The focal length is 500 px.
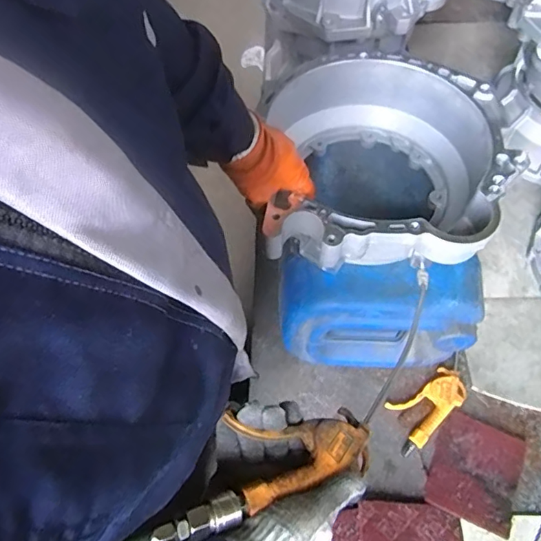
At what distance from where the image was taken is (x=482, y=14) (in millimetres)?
1356

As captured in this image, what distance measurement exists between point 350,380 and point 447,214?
0.33 m

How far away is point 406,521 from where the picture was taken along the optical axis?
0.74m

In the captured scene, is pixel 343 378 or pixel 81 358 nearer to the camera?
pixel 81 358

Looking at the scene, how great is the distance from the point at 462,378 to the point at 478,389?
32 millimetres

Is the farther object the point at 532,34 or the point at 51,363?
the point at 532,34

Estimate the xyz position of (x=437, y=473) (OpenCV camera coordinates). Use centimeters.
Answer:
(25.9, 31.4, 77.7)

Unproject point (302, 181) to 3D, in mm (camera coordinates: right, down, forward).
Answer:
(38, -105, 590)

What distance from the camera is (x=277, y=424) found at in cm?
40.1

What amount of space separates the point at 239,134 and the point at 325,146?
1.141 ft

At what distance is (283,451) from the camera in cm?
42.0

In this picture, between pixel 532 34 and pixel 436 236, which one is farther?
pixel 532 34

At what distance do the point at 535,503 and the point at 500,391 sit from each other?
0.17m

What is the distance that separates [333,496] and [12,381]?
293 millimetres

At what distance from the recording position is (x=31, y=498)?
0.16 meters

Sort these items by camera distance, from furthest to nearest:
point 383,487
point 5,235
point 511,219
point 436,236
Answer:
point 511,219 → point 383,487 → point 436,236 → point 5,235

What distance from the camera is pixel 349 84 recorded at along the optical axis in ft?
2.56

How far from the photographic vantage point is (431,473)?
0.78 metres

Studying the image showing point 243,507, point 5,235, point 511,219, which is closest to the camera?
point 5,235

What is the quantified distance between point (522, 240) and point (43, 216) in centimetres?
99.1

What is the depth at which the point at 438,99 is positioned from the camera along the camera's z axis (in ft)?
2.38

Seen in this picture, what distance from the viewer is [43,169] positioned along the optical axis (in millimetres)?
154

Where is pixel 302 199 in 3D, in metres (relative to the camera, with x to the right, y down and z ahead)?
(0.038, -0.083, 0.590)
